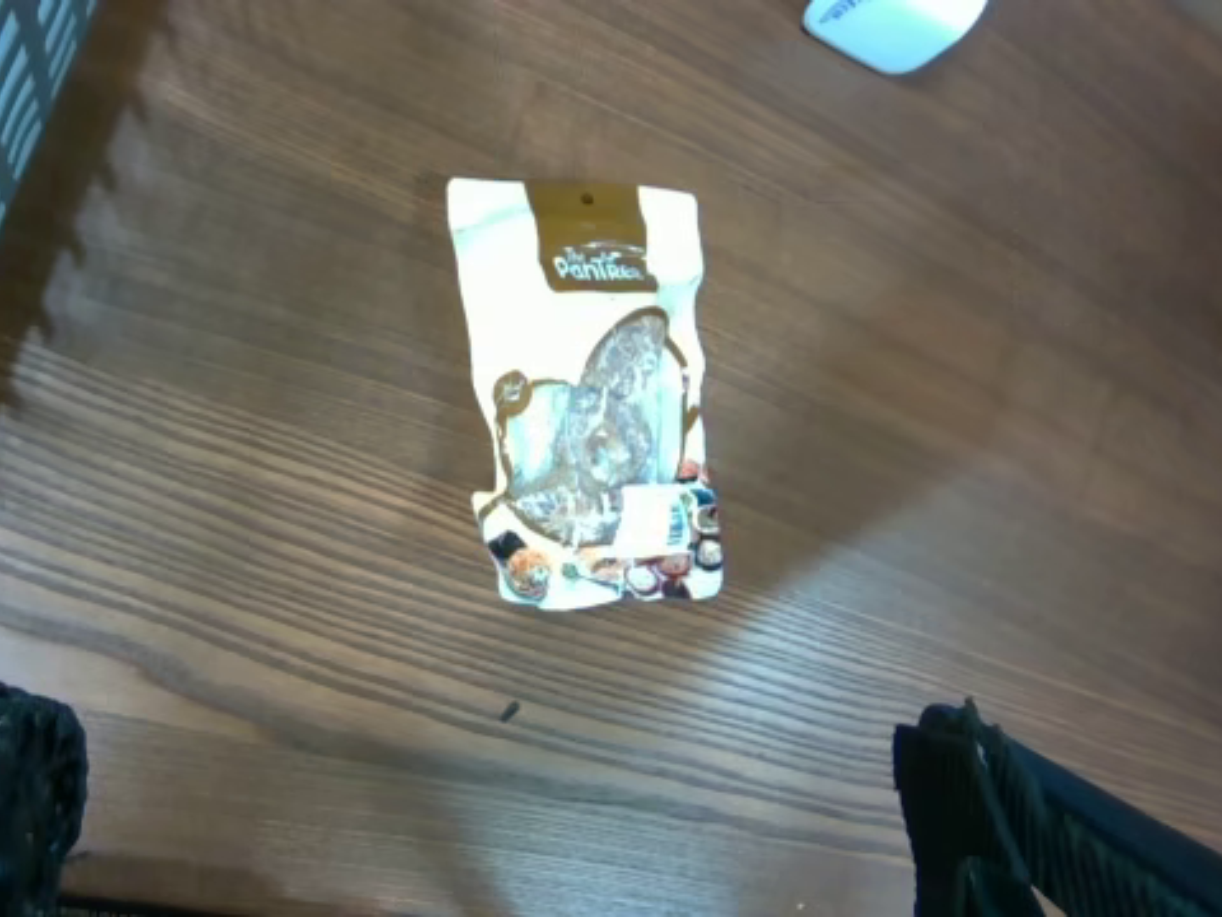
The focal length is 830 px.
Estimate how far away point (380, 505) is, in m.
0.42
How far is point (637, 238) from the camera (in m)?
0.45
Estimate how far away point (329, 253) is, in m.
0.41
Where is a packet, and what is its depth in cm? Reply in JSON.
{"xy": [576, 253], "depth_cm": 42.8}
